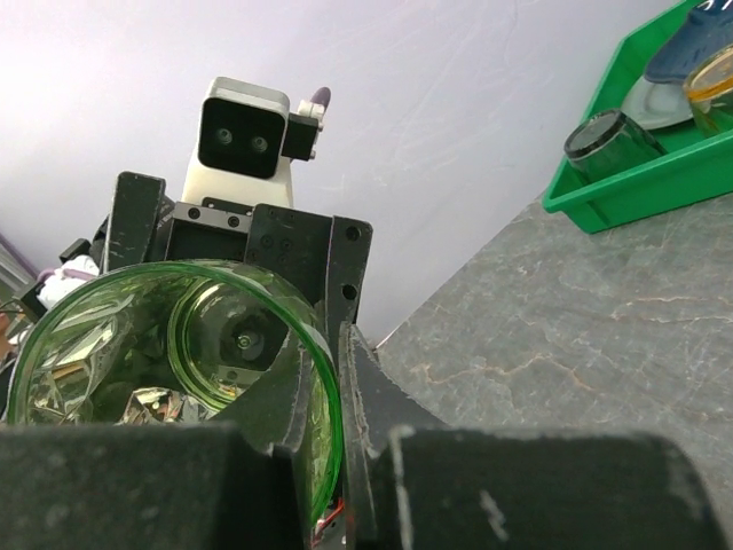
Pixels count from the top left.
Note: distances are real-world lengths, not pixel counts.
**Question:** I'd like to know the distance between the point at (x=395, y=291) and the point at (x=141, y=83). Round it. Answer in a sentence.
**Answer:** Between the point at (x=395, y=291) and the point at (x=141, y=83), the distance is 49 centimetres.

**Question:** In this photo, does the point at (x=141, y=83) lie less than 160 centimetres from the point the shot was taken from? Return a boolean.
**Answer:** true

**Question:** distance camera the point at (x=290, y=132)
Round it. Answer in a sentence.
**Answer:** In this image, the depth of the point at (x=290, y=132) is roughly 25 centimetres.

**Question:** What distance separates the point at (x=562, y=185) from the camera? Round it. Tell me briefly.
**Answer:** The depth of the point at (x=562, y=185) is 56 centimetres.

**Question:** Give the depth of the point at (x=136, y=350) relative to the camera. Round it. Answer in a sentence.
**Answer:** The range from the camera to the point at (x=136, y=350) is 15 centimetres.

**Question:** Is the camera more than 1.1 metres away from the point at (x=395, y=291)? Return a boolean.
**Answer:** false

